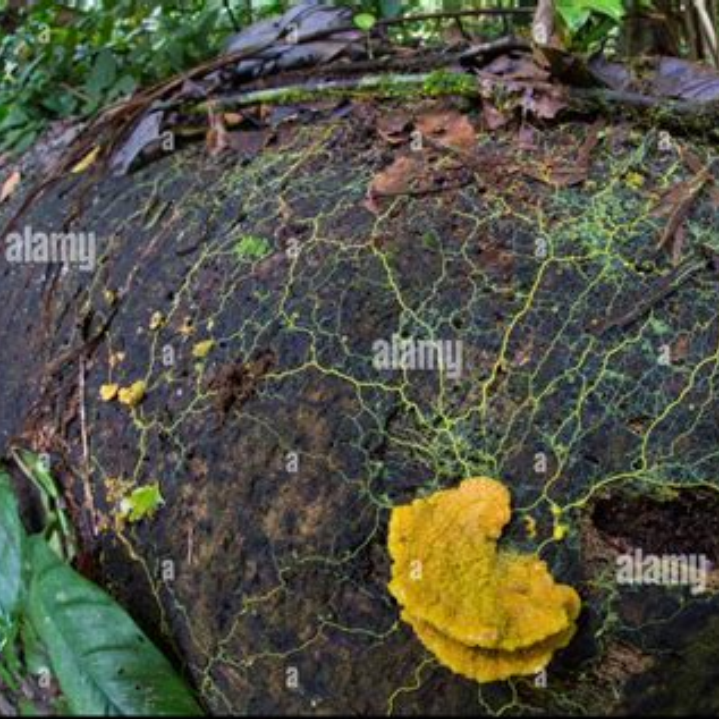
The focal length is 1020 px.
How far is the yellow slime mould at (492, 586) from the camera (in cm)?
41.9
